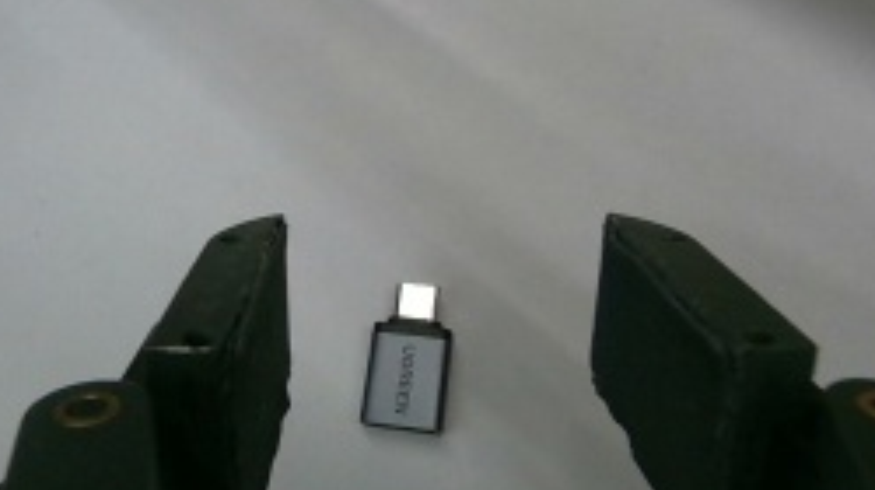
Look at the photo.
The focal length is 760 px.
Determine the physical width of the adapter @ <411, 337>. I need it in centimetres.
1.3 cm
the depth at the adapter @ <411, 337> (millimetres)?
134 mm
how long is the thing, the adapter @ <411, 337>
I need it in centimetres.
2.6 cm
